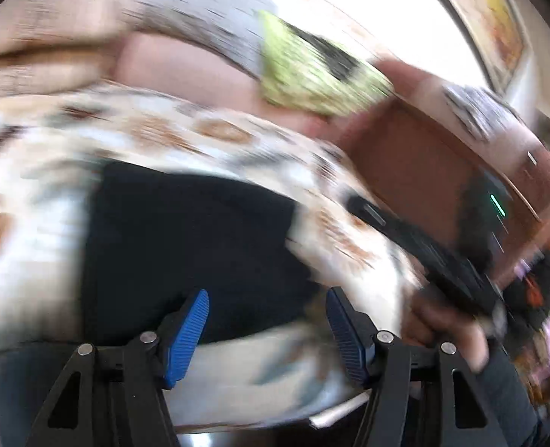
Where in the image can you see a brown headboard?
(430, 164)

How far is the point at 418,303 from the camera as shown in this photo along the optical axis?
17.7cm

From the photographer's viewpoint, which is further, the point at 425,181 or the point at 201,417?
the point at 425,181

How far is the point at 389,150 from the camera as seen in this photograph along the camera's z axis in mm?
755

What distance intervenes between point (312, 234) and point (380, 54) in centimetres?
111.3

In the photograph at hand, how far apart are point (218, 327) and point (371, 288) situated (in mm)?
252

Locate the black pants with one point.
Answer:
(188, 248)

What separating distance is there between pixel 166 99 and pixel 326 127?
1.913ft

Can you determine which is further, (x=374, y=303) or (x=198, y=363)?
(x=374, y=303)

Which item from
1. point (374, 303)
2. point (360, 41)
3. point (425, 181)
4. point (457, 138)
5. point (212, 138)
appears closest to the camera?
point (374, 303)

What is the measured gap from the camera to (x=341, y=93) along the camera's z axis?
66.9cm

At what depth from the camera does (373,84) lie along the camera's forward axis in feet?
2.25

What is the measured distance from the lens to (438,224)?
1.790 feet

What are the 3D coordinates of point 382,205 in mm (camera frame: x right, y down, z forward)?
(343, -59, 686)

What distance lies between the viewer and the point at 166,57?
0.51 metres

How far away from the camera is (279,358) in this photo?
20.0 cm

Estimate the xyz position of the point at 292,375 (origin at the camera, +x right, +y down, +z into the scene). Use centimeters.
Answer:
(1.9, 15.0, 19.5)

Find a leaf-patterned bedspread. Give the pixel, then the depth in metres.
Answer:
(188, 134), 0.406 metres

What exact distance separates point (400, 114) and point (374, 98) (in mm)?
118

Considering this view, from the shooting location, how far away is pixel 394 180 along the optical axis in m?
0.71
